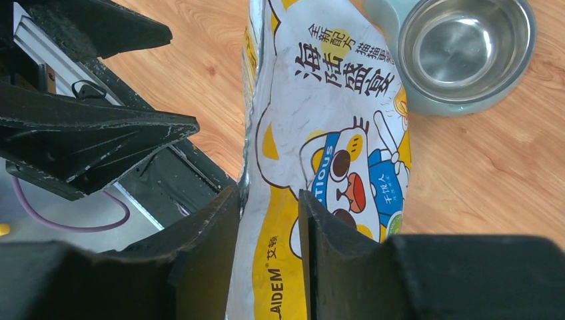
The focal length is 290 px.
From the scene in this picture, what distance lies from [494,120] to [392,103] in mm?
194

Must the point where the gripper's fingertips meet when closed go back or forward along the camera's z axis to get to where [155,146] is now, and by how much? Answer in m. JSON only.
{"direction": "forward", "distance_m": 0.035}

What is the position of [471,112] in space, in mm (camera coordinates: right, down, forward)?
(229, -55, 339)

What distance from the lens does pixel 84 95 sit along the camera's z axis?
525 millimetres

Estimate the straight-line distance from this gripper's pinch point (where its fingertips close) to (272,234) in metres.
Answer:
0.032

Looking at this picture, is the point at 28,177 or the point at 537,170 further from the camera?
the point at 537,170

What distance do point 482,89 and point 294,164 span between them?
27.4 centimetres

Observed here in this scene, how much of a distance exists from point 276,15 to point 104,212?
20.98 inches

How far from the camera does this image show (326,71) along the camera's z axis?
20.4 cm

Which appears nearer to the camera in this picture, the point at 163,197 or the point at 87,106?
the point at 87,106

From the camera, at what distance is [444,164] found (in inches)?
14.75

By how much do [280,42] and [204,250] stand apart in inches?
5.28

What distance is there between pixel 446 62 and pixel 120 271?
1.322 ft

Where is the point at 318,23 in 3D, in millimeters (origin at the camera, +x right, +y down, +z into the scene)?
(27, -93, 196)

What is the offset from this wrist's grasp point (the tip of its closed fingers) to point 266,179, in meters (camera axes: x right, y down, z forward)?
(-0.002, -0.006, 0.018)

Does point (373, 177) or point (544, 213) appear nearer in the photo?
point (373, 177)

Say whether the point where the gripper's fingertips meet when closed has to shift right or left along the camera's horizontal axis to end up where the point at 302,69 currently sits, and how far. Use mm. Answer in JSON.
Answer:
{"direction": "right", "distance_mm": 21}

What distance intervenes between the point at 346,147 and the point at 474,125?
0.796ft

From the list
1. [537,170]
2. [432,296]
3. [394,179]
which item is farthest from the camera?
[537,170]

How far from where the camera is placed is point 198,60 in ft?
1.525

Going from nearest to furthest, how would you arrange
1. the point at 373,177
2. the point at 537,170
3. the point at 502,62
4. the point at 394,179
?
the point at 373,177 < the point at 394,179 < the point at 502,62 < the point at 537,170

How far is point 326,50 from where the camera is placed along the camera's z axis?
7.99 inches

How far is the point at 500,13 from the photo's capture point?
0.310 metres

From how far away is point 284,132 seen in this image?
17.9 centimetres

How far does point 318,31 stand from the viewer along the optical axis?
196 mm

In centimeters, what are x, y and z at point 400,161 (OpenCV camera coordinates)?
(11.9, 0.3, 28.0)

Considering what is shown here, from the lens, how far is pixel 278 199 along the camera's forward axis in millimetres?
173
